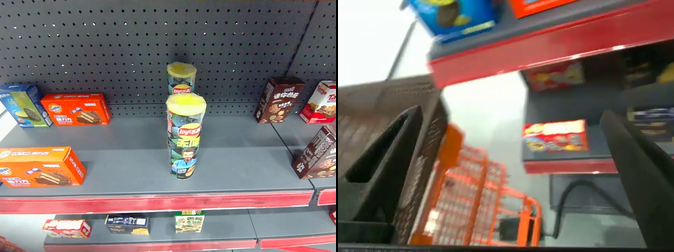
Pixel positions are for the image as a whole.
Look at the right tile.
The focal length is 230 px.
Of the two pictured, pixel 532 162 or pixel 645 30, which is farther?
pixel 532 162

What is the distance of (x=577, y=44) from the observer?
25.6 centimetres

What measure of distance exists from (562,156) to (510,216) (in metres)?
0.535

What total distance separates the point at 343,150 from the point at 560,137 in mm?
515

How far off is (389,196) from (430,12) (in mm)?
258

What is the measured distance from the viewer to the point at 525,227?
94.3 cm

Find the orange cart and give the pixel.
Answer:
[479, 203]

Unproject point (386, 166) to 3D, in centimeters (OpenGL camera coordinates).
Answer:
(-4.5, -1.5, -8.5)

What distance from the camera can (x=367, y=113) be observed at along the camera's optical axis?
55.1 cm

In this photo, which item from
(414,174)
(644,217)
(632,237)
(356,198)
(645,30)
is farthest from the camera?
(632,237)

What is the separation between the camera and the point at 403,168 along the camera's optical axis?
0.103 m

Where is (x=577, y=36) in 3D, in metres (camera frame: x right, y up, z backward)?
(0.076, 0.095, -0.250)

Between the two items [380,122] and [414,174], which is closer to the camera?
[414,174]

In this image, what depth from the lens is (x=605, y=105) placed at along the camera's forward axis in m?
0.648

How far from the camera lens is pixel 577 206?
92.1 cm

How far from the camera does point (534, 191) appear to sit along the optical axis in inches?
41.17

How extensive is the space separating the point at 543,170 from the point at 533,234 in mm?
393

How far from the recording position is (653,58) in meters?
0.560
